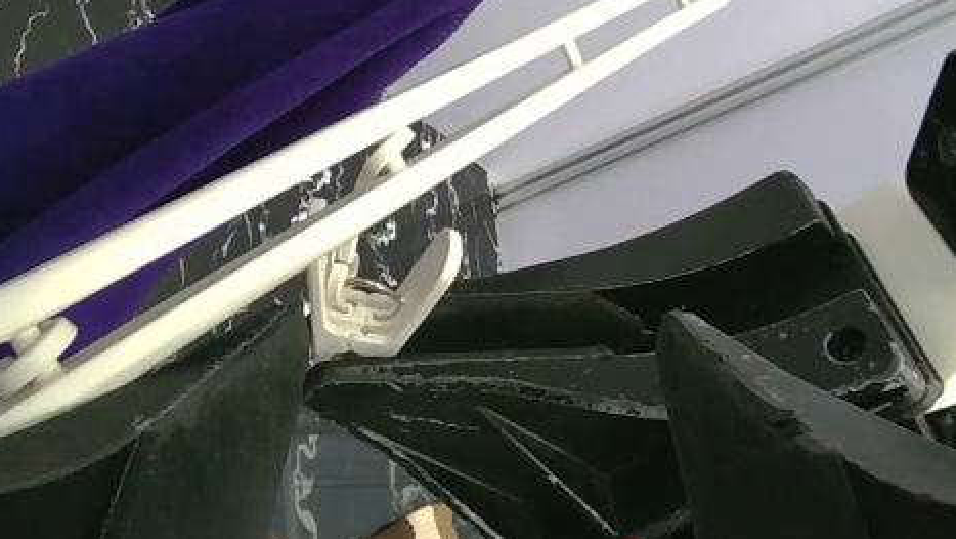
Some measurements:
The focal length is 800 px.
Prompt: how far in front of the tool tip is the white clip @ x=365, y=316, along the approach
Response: 0.013m

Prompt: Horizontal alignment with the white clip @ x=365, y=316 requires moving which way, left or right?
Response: left

